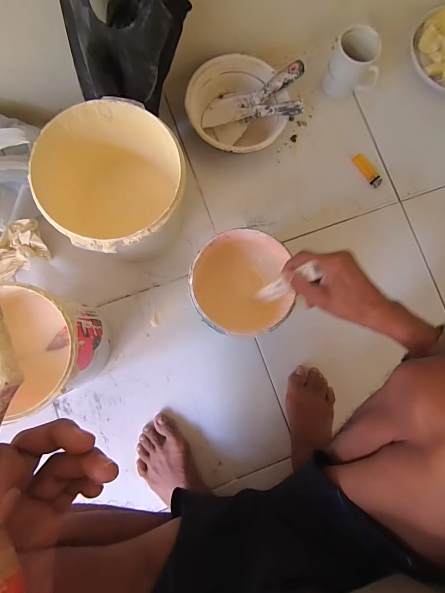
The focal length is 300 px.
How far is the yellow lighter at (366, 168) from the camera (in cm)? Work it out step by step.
Endpoints: (355, 155), (379, 185)
Actual size ~ 8.2 cm
Size in pixels = sqrt((379 - 355)**2 + (185 - 155)**2) = 38 px
Depth = focal length * actual size / size in pixels = 300 * 8.2 / 38 = 64.7 cm
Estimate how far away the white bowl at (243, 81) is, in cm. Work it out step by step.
Endpoints: (187, 117), (288, 117)
Actual size ~ 20.6 cm
Size in pixels = 288 - 187 = 101 px
Depth = focal length * actual size / size in pixels = 300 * 20.6 / 101 = 61.2 cm
